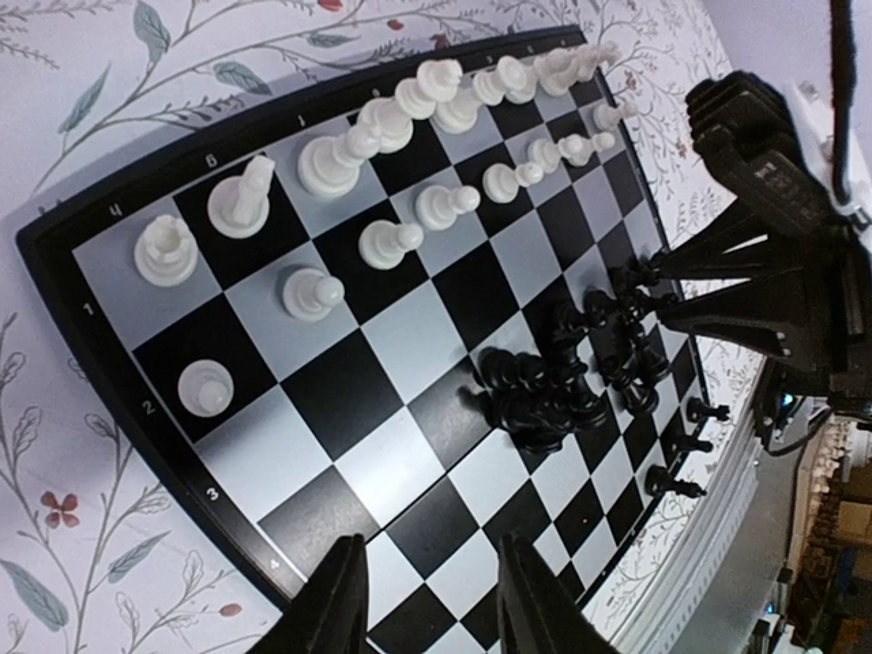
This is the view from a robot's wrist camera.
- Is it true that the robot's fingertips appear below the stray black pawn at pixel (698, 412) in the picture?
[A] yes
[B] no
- [A] yes
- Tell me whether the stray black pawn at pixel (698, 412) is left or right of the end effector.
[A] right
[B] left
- [A] right
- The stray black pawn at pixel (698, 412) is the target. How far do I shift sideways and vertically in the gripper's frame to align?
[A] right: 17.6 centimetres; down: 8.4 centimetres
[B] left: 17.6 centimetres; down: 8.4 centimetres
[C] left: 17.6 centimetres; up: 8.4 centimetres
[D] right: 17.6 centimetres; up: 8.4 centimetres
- [A] right: 17.6 centimetres; down: 8.4 centimetres
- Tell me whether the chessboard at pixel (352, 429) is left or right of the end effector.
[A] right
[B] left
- [B] left
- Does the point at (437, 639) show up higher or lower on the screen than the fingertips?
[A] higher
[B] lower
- [B] lower
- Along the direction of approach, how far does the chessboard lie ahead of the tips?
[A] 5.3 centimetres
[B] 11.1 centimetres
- [A] 5.3 centimetres
